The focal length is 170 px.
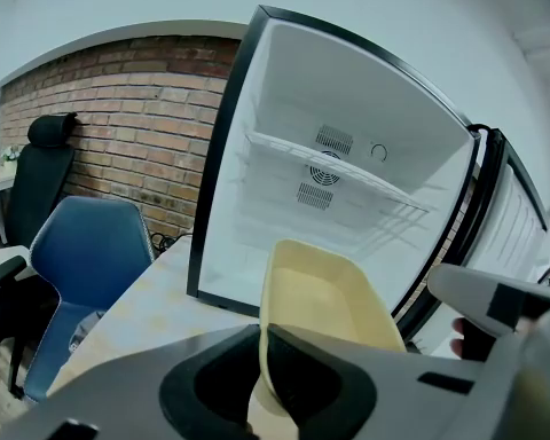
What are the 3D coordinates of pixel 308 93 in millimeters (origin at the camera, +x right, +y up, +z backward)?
(76, 275, -335)

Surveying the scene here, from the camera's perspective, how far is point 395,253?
13.43 inches

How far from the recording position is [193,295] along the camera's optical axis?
0.273m

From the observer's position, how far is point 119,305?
8.57 inches

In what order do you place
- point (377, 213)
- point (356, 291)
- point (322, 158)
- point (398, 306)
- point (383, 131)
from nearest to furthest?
1. point (356, 291)
2. point (322, 158)
3. point (398, 306)
4. point (383, 131)
5. point (377, 213)

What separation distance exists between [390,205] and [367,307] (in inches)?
13.41

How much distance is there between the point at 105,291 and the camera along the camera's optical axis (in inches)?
14.94

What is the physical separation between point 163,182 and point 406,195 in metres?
0.775

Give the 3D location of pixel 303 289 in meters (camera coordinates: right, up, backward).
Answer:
(0.032, -0.075, -0.179)

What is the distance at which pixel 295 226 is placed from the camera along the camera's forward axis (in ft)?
1.546

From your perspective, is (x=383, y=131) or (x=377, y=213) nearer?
(x=383, y=131)

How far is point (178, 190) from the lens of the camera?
2.082 feet

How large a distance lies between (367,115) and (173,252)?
58.3cm

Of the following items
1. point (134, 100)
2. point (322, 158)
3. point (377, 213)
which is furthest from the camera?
point (134, 100)

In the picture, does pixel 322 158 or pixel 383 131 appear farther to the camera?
pixel 383 131

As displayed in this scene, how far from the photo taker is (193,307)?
0.282 meters

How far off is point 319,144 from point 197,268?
383 millimetres

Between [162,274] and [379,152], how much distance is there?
613mm

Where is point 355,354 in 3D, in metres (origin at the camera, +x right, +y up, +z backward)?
(0.037, -0.058, -0.059)

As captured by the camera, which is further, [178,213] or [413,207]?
[178,213]

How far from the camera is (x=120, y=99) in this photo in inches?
19.62

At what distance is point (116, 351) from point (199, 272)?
0.186 metres

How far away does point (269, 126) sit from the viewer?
15.41 inches
